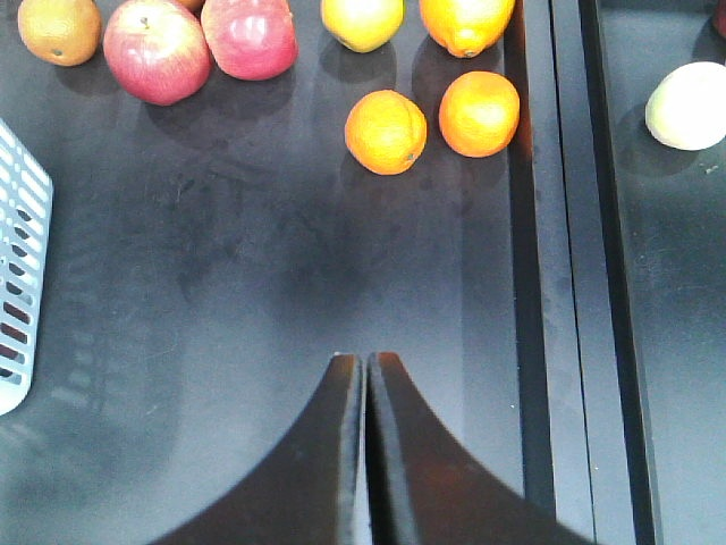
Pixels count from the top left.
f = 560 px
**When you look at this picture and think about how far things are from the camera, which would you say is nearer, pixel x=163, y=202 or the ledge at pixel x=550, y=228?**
the ledge at pixel x=550, y=228

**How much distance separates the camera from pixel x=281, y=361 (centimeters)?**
48cm

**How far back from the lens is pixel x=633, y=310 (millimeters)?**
494mm

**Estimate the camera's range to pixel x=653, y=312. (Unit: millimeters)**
494mm

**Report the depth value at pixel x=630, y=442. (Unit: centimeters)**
43cm

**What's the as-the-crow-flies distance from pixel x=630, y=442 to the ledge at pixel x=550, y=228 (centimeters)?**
17cm

